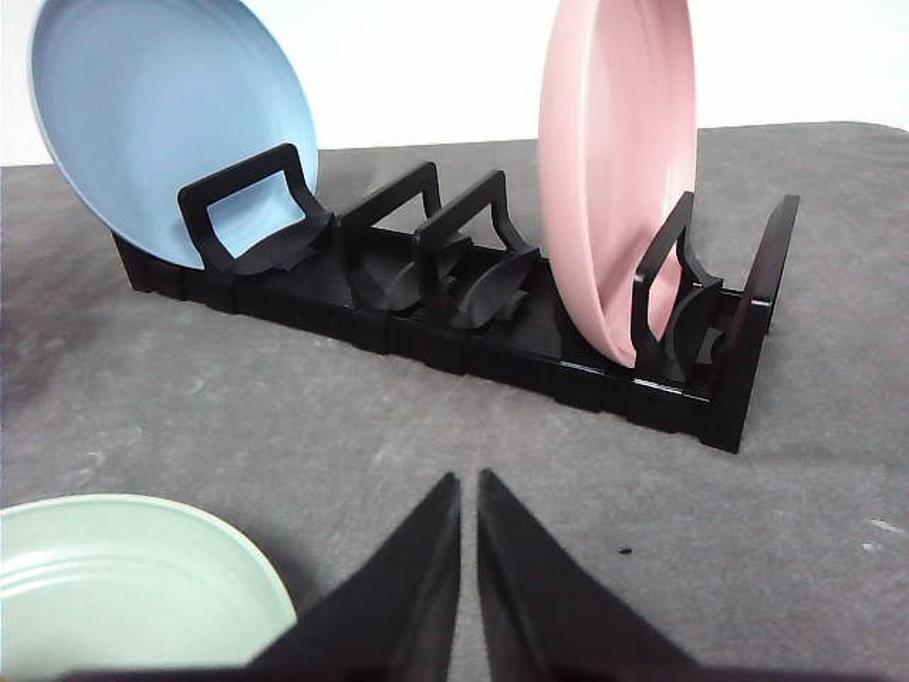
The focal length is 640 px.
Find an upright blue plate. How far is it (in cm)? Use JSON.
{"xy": [171, 121], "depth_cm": 43.0}
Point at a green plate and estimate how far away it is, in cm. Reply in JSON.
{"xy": [129, 583], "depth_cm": 23.6}
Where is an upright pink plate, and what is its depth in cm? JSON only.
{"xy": [618, 165], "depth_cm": 34.3}
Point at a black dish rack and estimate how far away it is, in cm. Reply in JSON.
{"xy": [469, 306], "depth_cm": 35.7}
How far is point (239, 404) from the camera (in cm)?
33.6
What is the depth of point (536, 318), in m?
0.381
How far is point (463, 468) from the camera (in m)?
0.290
